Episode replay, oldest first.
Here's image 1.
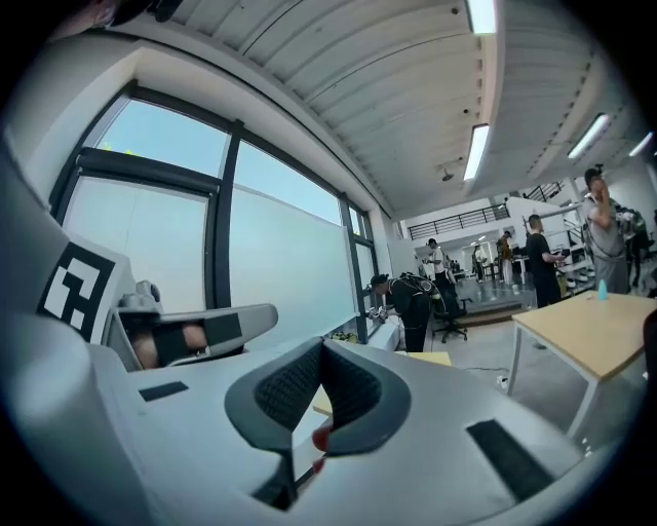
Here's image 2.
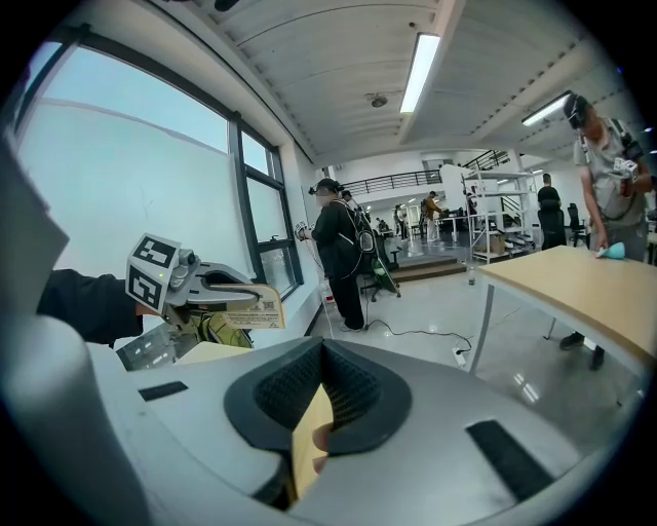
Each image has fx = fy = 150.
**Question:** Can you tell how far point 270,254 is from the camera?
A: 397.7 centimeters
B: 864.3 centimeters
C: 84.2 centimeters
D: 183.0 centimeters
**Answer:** D

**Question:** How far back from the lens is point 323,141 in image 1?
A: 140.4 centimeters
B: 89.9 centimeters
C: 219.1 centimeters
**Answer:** A

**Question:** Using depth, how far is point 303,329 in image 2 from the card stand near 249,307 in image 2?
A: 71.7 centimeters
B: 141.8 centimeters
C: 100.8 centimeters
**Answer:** B

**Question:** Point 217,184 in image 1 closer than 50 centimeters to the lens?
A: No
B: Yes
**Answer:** A

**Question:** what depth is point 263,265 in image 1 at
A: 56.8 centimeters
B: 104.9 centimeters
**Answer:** B

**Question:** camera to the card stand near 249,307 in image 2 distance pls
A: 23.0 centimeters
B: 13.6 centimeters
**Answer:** A

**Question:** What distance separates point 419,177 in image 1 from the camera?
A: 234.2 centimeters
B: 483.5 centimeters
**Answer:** A

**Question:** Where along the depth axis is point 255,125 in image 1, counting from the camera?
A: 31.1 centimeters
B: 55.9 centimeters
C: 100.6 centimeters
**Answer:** C

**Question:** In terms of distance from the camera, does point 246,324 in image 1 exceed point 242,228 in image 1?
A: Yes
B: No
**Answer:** B

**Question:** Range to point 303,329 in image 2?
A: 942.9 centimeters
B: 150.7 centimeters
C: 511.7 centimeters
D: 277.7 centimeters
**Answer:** B

